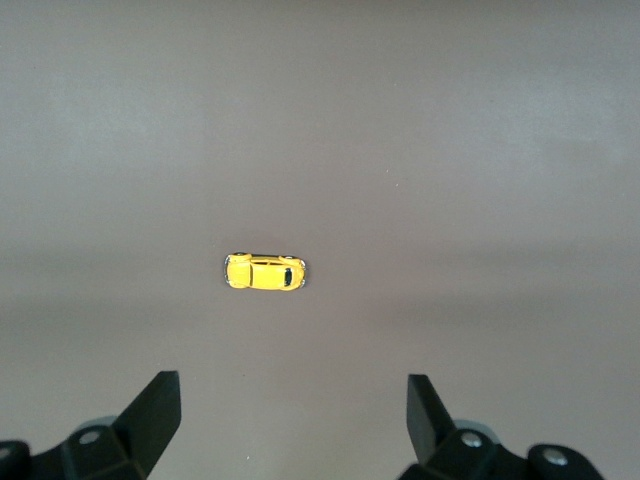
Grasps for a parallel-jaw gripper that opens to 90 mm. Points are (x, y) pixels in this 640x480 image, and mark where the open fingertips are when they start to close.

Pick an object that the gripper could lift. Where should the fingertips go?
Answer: [[258, 299], [269, 240]]

